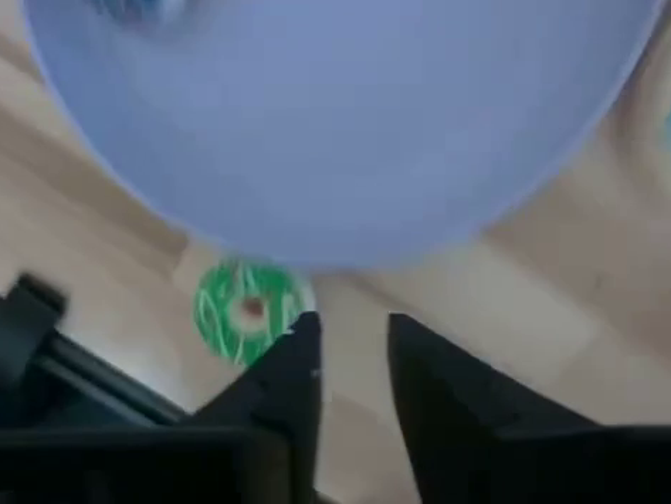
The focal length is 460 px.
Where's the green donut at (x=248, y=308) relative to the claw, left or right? Left.
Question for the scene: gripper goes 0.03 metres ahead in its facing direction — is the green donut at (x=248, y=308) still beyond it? Yep.
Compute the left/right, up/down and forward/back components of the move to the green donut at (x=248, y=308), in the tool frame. Left by 0.034 metres, down by 0.028 metres, forward by 0.065 metres.
